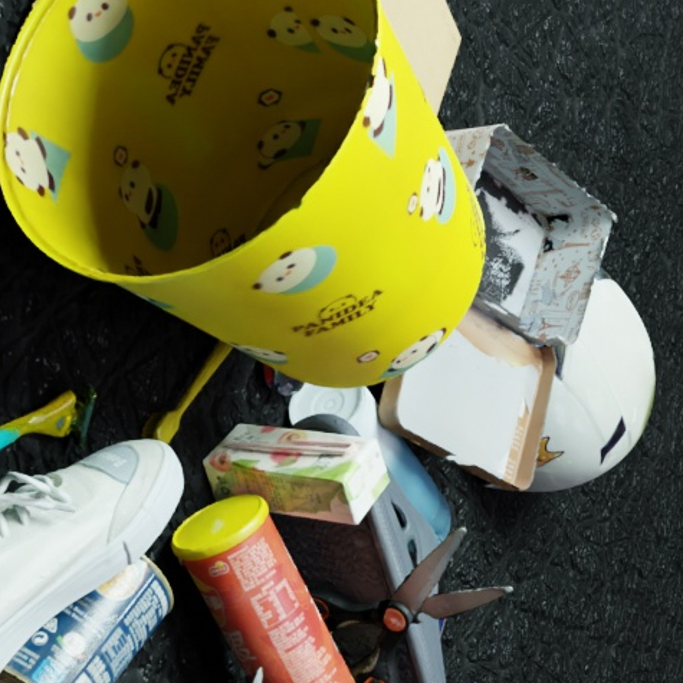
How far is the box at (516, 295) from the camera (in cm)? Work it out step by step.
Opposite edges: (537, 151), (445, 457)
Real size across the line of sight ≈ 26.3 cm
Size in pixels = √((537 − 445)² + (457 − 151)²) = 320 px
Focal length ≈ 1320 px
Depth = focal length × real size ÷ size in pixels = 1320 × 26.3 ÷ 320 = 108.5 cm
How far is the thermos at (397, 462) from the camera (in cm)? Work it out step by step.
Opposite edges: (290, 396), (452, 526)
Real size across the line of sight ≈ 17.1 cm
Size in pixels = √((452 − 290)² + (526 − 396)²) = 208 px
Depth = focal length × real size ÷ size in pixels = 1320 × 17.1 ÷ 208 = 108.5 cm
